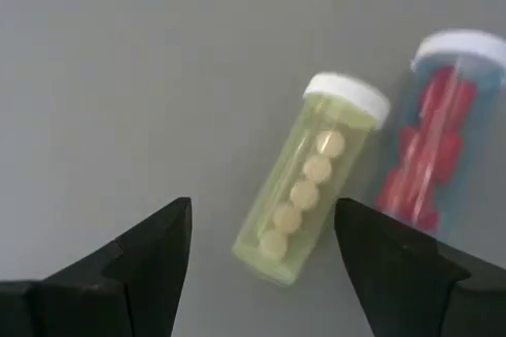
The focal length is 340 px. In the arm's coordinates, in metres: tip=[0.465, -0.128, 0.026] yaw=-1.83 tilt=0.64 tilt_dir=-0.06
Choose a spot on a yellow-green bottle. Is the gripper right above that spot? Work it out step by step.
Yellow-green bottle: pixel (313, 175)
Going straight down, the gripper lands at: (266, 213)
Offset right in the picture ≈ 0.015 m
Offset up in the picture ≈ 0.012 m
Picture right, in the arm's axes = (cos(yaw), sin(yaw)) = (cos(-1.83), sin(-1.83)) = (-0.256, -0.967)
Picture up, in the arm's axes = (-sin(yaw), cos(yaw)) = (0.967, -0.256)
Move = offset right × picture right + offset up × picture up = 0.015 × (-0.256, -0.967) + 0.012 × (0.967, -0.256) = (0.008, -0.018) m
New position = tip + move = (0.465, -0.128) + (0.008, -0.018) = (0.473, -0.146) m
Distance to move = √(0.008² + (-0.018)²) = 0.01970 m
Lined up (within 0.02 m)? 0.01970 < 0.02, so yes
